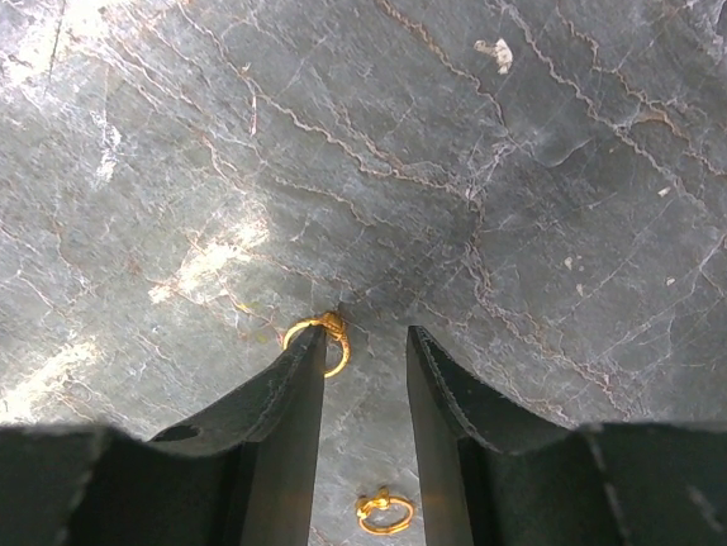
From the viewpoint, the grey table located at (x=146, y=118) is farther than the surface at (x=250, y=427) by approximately 5 centimeters.
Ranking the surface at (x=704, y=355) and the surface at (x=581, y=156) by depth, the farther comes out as the surface at (x=704, y=355).
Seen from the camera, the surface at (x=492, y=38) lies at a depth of 12 centimeters.
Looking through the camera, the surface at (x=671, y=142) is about 14 centimeters away.
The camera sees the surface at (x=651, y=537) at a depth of 3 centimeters.
